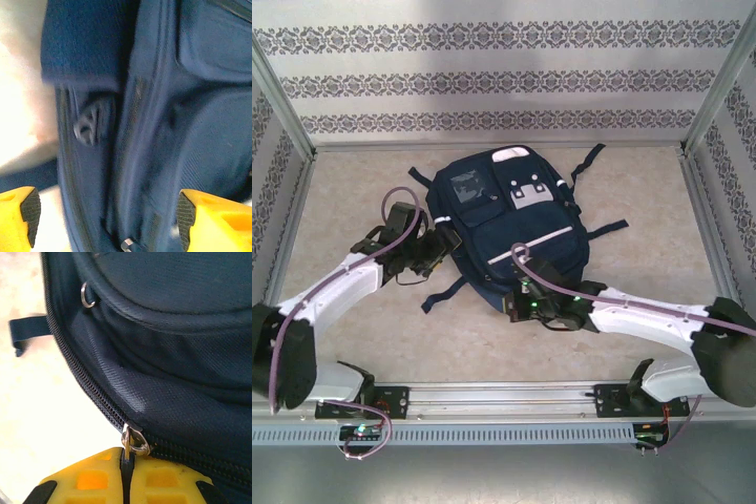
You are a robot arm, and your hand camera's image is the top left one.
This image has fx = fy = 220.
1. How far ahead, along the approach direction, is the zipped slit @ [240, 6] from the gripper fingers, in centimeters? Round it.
10 cm
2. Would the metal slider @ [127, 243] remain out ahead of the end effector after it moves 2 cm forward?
yes
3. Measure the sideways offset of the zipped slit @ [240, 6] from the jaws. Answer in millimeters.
right 87 mm
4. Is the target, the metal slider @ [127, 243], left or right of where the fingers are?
right
